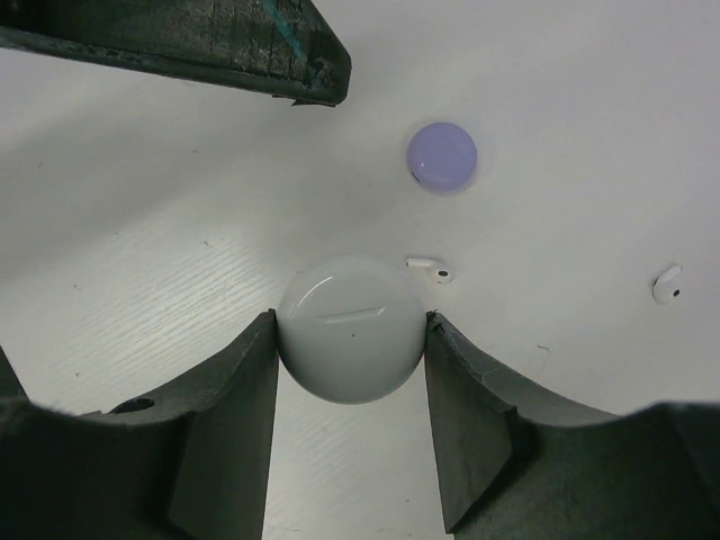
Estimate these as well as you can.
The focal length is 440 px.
Tell me the distance from the camera to the point at column 325, row 245. Roughly is fine. Answer: 12 inches.
how far the point at column 325, row 245 from the point at column 455, row 192
Roughly is fine. Answer: 4 inches.
Does the point at column 583, row 18 appear closer to the camera than the point at column 470, row 435 in this picture? Answer: No.
Give me the range from the camera to the point at column 713, row 113. Roughly is fine. Answer: 13 inches.
Is the point at column 295, row 338 or the point at column 455, row 192 the nearer one? Answer: The point at column 295, row 338.
